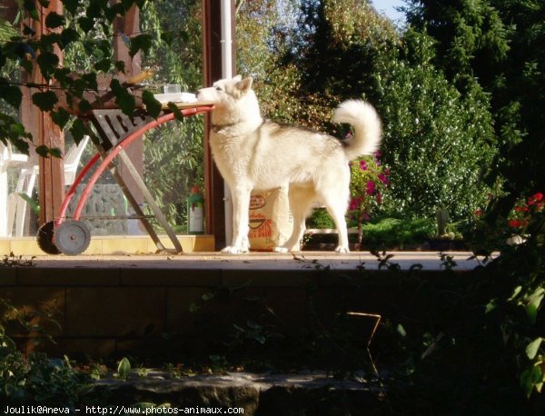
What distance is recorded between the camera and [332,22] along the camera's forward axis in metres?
17.6

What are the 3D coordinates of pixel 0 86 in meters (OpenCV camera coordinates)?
(-0.67, -0.30, 2.51)

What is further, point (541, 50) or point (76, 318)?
point (76, 318)

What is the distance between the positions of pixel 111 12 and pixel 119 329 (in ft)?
4.67

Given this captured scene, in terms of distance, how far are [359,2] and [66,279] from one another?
52.7 ft

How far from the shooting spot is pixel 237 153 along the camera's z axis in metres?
7.01

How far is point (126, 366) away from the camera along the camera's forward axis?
3166 mm

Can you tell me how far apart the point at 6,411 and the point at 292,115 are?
1338cm

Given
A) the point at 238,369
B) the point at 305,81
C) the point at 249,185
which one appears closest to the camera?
the point at 238,369

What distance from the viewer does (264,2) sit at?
17.1 m

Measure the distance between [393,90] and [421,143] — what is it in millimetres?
726

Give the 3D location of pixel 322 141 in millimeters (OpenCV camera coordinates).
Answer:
(353, -468, 7188)

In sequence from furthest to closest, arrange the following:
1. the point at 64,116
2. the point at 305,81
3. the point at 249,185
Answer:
the point at 305,81, the point at 249,185, the point at 64,116

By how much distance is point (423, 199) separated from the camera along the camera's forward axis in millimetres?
12602

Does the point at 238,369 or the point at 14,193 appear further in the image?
the point at 14,193

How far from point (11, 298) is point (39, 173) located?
13.7ft

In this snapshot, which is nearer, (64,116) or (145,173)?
(64,116)

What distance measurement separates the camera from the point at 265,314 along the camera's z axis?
3445mm

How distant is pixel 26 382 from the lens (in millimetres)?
2975

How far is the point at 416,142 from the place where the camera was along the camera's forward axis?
12594 millimetres

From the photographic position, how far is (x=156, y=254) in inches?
251

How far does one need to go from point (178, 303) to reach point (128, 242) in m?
4.42

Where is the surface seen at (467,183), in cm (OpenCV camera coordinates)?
(237, -29, 1246)
